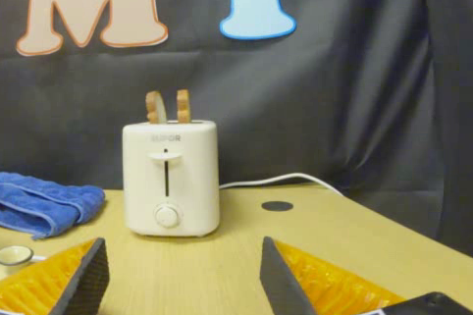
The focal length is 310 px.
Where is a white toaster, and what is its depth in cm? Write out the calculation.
Pixel: (168, 147)
Edge pixels: (123, 180), (218, 177)
Span in the image = √((218 - 123)² + (180 - 177)²) = 95 px
True span ≈ 13.7 cm
Distance from the camera = focal length × true span / span in the image = 310 × 13.7 / 95 = 44.7 cm
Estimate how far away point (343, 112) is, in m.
0.730
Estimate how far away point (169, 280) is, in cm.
31.3
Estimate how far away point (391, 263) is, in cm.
29.2
